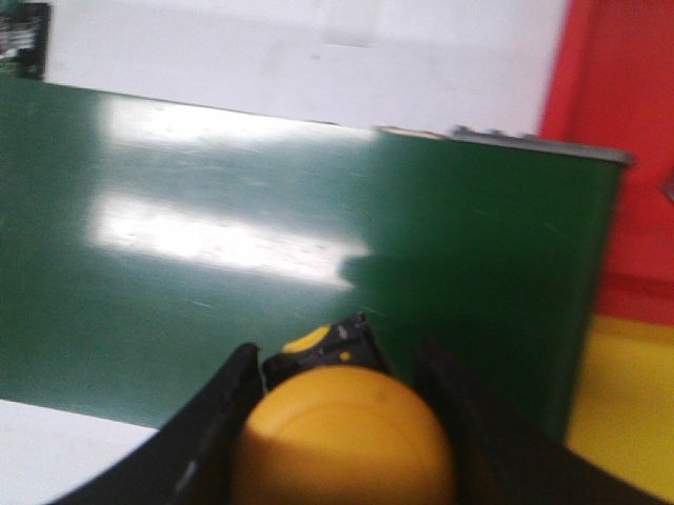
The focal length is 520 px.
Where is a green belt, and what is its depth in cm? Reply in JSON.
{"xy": [211, 233], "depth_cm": 23.4}
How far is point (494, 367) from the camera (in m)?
0.220
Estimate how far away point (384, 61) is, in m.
0.300
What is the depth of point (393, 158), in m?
0.228
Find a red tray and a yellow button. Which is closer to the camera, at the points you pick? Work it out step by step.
Red tray: pixel (638, 89), depth ≈ 28.7 cm
Yellow button: pixel (348, 437), depth ≈ 7.9 cm
Comparison: 7.9 < 28.7
Closer to the camera: yellow button
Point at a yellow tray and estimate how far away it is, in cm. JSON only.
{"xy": [620, 406], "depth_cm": 27.8}
